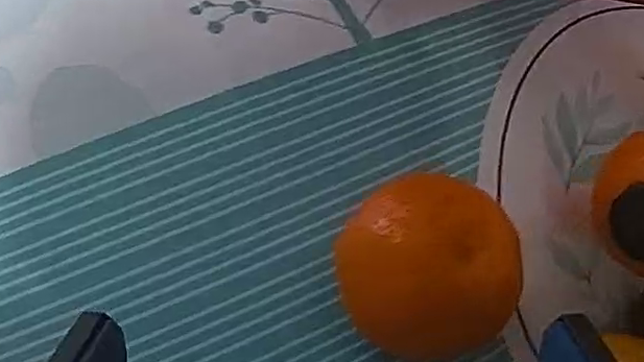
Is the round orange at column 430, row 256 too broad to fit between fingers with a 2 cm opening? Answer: Yes.
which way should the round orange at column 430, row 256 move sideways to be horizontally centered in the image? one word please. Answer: Left.
